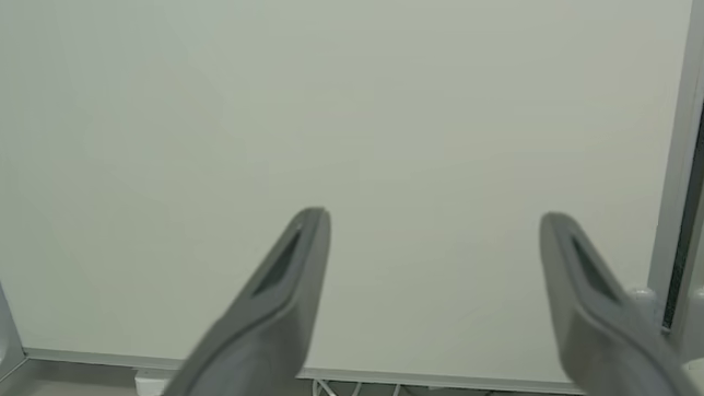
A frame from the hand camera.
* **point [518, 216] depth value:** 65.4cm
* **line length point [612, 246] to point [84, 14]:** 70.8cm
* **point [528, 281] distance from point [534, 290]:** 1.6cm
* **distance camera to point [528, 281]:** 68.3cm
* **nearer item, point [84, 14] vs point [69, 205]:** point [84, 14]
